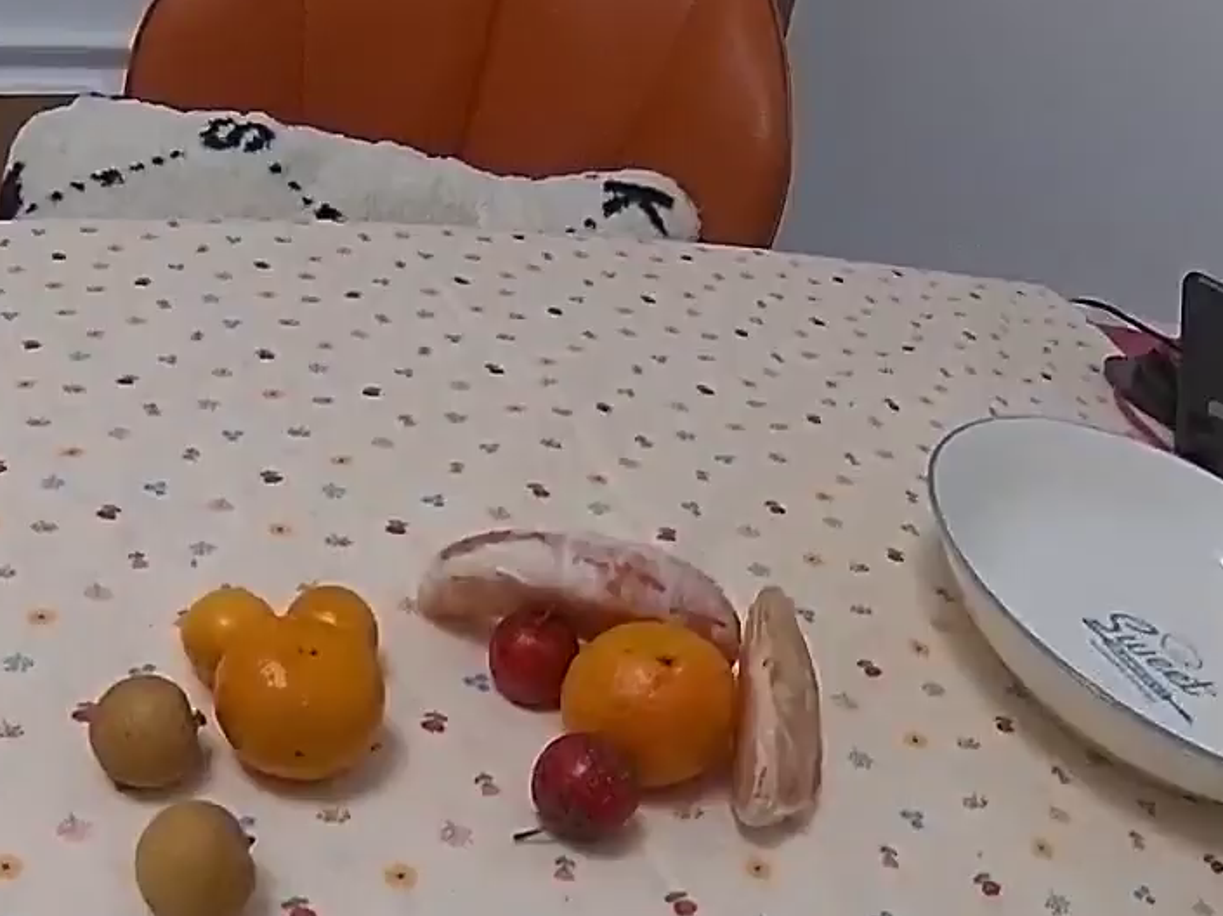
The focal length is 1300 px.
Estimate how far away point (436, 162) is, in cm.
84.8
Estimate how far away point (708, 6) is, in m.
0.82
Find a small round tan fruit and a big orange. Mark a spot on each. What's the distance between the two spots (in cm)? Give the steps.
Small round tan fruit: at (191, 854), depth ≈ 25.8 cm
Big orange: at (653, 689), depth ≈ 30.8 cm
Difference across the image ≈ 10.6 cm
Depth difference = 30.8 − 25.8 = 5.0 cm
Distance = √(difference across the image² + depth difference²) = √(10.6² + 5.0²) = 11.7 cm
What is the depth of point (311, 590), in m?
0.34
